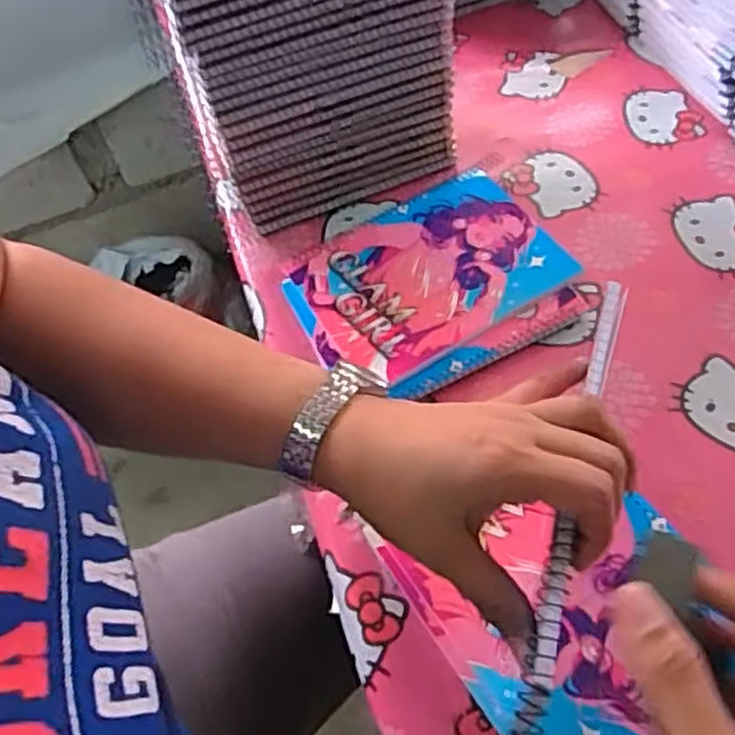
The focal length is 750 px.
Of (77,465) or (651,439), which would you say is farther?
(651,439)

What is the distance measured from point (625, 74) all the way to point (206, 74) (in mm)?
434

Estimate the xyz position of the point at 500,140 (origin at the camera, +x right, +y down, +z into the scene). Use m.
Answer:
(0.129, -0.221, 0.687)

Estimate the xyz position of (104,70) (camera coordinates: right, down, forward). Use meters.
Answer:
(-0.375, -0.431, 1.056)

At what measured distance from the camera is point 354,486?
336 mm

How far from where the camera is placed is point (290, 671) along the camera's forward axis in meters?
0.564

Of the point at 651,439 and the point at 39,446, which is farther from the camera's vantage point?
the point at 651,439

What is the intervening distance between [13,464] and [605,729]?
320 millimetres

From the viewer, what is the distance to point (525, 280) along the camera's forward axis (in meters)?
0.576

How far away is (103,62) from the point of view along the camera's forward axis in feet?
3.439

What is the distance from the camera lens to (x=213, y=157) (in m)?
0.580

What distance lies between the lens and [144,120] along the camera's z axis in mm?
1230

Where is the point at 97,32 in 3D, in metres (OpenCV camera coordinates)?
(-0.374, -0.472, 1.021)

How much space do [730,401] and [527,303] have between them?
160 millimetres

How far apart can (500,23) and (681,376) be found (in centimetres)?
48.2

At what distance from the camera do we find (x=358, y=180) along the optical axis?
25.44 inches

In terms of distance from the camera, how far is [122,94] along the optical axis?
1.084m

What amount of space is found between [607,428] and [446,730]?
214 mm

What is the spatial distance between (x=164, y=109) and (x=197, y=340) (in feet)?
3.227

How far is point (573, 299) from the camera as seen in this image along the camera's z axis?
56.8 cm
